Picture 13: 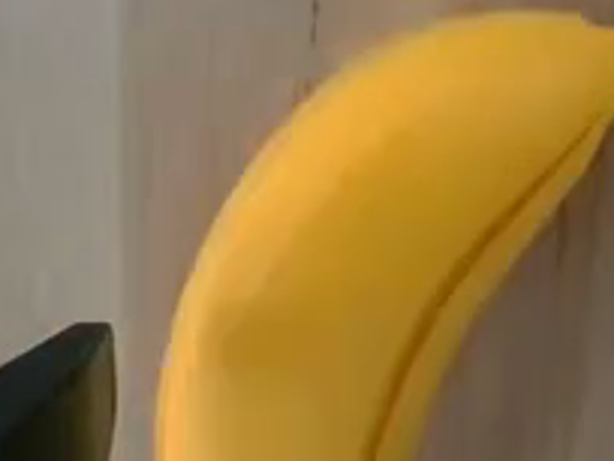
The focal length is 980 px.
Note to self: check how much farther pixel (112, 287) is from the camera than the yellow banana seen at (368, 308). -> 1.0 inches
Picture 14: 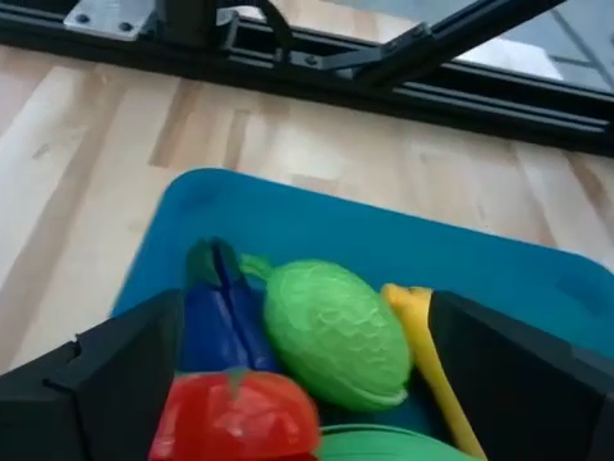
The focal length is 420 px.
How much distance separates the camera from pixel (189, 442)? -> 4.6 inches
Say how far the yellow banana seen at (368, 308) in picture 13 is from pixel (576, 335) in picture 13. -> 2.0 inches
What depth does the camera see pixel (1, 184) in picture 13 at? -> 5.7 inches
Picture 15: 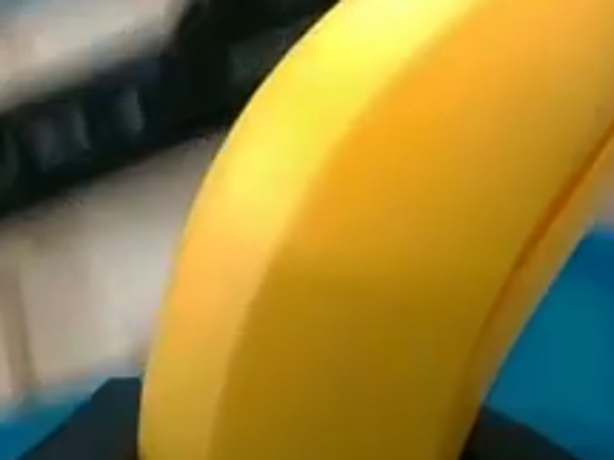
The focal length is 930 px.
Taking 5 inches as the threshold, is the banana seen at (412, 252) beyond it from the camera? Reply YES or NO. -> NO
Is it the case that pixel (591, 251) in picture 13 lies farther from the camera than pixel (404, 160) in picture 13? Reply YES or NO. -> YES
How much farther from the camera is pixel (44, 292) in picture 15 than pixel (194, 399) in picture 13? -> 8.6 inches
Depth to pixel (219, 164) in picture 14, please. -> 10.3 inches
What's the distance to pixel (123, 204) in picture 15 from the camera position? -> 15.0 inches
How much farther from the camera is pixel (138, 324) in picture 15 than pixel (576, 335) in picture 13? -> 6.6 inches
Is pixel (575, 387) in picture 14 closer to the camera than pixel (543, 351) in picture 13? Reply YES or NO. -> YES
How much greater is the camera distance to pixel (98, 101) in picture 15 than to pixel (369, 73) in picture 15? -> 12.4 inches
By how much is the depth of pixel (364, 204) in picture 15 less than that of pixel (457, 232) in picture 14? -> 4.1 inches
